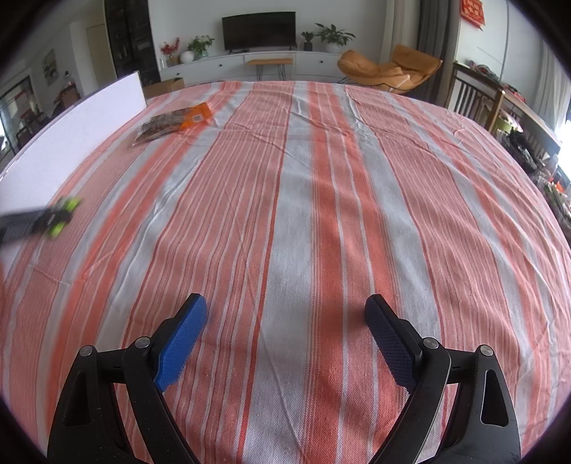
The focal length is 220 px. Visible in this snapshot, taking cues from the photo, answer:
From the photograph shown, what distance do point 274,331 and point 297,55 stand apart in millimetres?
2759

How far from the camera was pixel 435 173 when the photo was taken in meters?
0.204

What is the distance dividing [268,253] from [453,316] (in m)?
0.134

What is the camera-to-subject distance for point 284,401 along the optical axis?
87 mm

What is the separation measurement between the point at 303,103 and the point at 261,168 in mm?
196

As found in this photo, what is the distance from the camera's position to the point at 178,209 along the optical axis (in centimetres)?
16.8

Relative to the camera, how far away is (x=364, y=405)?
83 millimetres

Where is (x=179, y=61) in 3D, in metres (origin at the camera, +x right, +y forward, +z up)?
(-1.412, 2.066, 2.321)

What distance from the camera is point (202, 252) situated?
0.142m

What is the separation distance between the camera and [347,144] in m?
0.230

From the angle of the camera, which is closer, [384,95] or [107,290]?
[107,290]

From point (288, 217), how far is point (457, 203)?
175 millimetres

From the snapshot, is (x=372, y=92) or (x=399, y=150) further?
(x=372, y=92)

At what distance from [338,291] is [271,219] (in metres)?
0.069

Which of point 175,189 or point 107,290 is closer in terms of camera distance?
point 107,290

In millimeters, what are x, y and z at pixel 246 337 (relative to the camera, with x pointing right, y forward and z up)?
(-21, 108, -57)

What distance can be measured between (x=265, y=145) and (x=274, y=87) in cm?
25.2

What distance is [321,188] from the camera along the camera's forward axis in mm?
181

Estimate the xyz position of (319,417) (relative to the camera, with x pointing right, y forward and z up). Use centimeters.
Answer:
(1.7, 8.0, -9.1)

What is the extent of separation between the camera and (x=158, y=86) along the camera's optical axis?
196.8 cm

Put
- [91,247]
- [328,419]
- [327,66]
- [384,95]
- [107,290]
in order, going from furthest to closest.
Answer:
[327,66] > [384,95] > [91,247] > [107,290] > [328,419]

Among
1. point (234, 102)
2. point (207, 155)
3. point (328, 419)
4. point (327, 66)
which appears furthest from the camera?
point (327, 66)

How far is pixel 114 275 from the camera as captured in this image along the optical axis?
0.127 m
